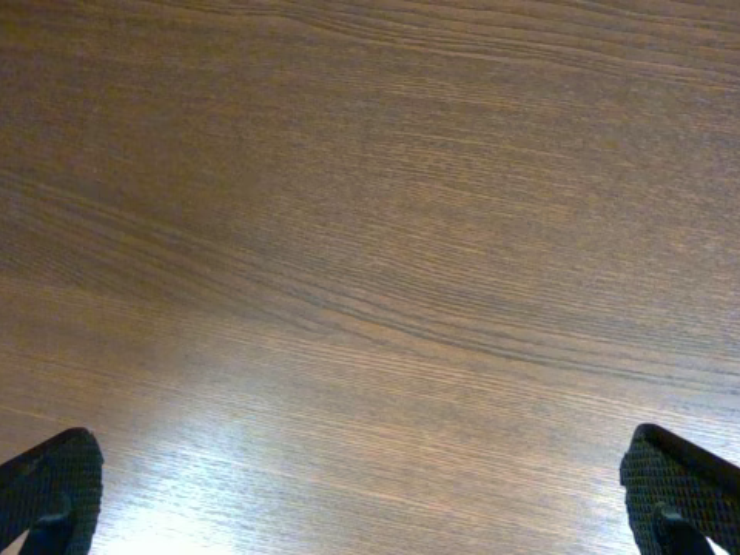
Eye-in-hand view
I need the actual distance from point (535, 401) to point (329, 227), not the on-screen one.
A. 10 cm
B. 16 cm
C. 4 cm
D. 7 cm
B. 16 cm
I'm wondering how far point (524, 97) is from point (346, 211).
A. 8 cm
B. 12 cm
B. 12 cm
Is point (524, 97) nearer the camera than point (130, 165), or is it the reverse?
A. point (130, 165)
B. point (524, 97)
B. point (524, 97)
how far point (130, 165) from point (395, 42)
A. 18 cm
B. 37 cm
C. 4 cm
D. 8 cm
A. 18 cm
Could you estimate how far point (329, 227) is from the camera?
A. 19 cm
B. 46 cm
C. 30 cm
C. 30 cm
